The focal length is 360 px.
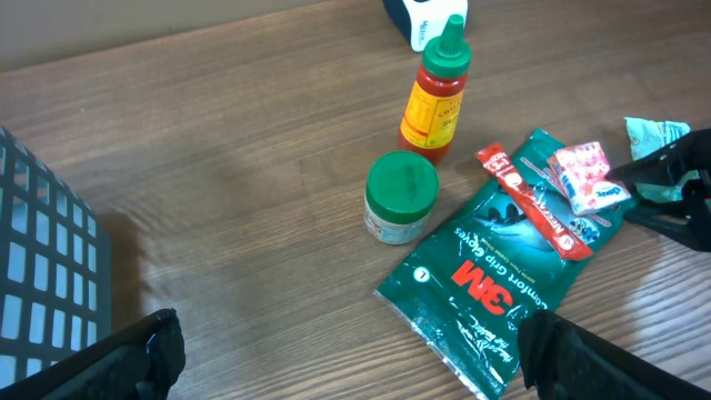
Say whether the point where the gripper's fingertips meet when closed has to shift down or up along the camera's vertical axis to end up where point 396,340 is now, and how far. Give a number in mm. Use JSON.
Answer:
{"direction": "down", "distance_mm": 100}

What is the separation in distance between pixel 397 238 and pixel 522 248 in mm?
131

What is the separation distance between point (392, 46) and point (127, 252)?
1.426 feet

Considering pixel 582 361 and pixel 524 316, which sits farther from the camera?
pixel 524 316

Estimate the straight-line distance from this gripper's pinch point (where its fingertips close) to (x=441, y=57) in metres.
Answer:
0.27

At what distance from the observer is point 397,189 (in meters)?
0.32

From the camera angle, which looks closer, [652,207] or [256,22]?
[652,207]

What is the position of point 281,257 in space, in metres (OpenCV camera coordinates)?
(-0.079, 0.060, 0.382)

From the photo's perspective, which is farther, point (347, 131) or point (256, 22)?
point (256, 22)

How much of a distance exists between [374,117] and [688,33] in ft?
1.64

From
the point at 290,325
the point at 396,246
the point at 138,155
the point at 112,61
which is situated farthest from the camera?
the point at 112,61

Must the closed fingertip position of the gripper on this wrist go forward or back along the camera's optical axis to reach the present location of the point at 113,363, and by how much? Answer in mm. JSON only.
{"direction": "back", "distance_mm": 26}

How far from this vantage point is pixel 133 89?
1.610 ft

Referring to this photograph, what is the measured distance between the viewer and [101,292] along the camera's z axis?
33.5 cm

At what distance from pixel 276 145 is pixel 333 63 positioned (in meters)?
0.15

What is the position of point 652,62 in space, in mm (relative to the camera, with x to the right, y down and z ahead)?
(423, -197, 509)

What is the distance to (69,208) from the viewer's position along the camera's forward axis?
31.3 cm

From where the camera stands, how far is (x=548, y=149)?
16.78 inches

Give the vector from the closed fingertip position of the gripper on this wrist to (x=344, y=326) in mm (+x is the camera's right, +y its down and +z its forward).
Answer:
(-10, 88, 255)

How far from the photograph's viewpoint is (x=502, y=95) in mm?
482

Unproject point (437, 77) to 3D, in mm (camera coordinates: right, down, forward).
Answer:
(69, -107, 310)

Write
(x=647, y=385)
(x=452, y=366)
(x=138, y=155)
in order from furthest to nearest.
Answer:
(x=138, y=155) > (x=452, y=366) > (x=647, y=385)

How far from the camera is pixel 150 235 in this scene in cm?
39.4

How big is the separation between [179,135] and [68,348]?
270mm

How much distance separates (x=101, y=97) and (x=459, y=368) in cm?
55.0

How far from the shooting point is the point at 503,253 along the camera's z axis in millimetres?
366

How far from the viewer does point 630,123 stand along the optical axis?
43.6 cm
